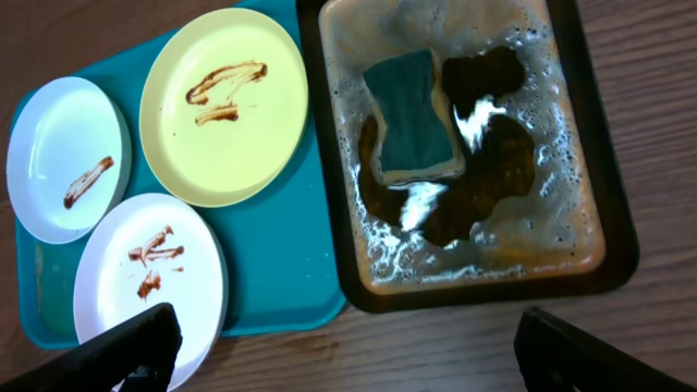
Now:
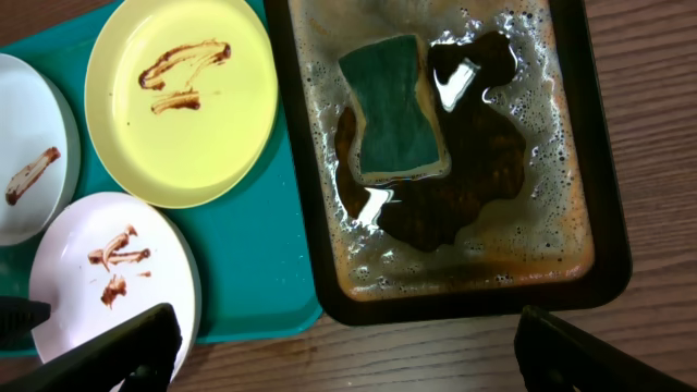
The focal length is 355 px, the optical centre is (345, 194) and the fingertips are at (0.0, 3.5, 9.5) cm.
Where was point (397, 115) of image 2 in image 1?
[414, 118]
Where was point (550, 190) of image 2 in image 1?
[560, 187]
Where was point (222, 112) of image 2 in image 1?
[257, 123]
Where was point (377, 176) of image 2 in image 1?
[396, 176]
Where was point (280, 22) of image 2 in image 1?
[312, 43]
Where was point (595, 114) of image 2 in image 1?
[597, 116]
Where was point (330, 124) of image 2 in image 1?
[354, 130]
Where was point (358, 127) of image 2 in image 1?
[380, 133]
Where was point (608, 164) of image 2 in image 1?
[611, 161]
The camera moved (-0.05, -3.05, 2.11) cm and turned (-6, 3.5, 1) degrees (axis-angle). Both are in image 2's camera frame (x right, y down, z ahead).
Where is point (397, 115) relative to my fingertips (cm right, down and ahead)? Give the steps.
Same point in image 1: (414, 118)
Lens distortion: small
Without the rotation = (414, 118) rotated by (6, -3.5, -1) degrees = (392, 78)
Parallax in y = 78 - 115 = -37 px
Pixels from centre = 78 - 194 = -116 px
Depth = (focal length · move down - pixels from centre · move ahead) / parallax = (355 · (-3.05) - (-116) · 2.11) / (-37) = (-1082.75 - (-244.76)) / (-37) = -837.99 / (-37) = 22.6 cm
Right of the camera = (x - centre x) · depth / focal length = (397 - 345) · 22.6 / 355 = 3.3 cm
Down from the camera = (y - centre y) · depth / focal length = (115 - 194) · 22.6 / 355 = -5.0 cm
Offset = (right, down, depth) - fingertips = (3.3, -5.0, 22.6) - (0.0, 3.5, 9.5) = (3.3, -8.5, 13.1) cm
Between the fingers? no
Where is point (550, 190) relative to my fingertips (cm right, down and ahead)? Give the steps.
Same point in image 1: (560, 187)
Lens distortion: small
Without the rotation = (560, 187) rotated by (6, -3.5, -1) degrees = (532, 147)
Parallax in y = 147 - 190 = -43 px
Pixels from centre = 147 - 194 = -47 px
Depth = (focal length · move down - pixels from centre · move ahead) / parallax = (355 · (-3.05) - (-47) · 2.11) / (-43) = (-1082.75 - (-99.17)) / (-43) = -983.58 / (-43) = 22.9 cm
Right of the camera = (x - centre x) · depth / focal length = (550 - 345) · 22.9 / 355 = 13.2 cm
Down from the camera = (y - centre y) · depth / focal length = (190 - 194) · 22.9 / 355 = -0.3 cm
Offset = (right, down, depth) - fingertips = (13.2, -0.3, 22.9) - (0.0, 3.5, 9.5) = (13.2, -3.8, 13.4) cm
Between the fingers? no
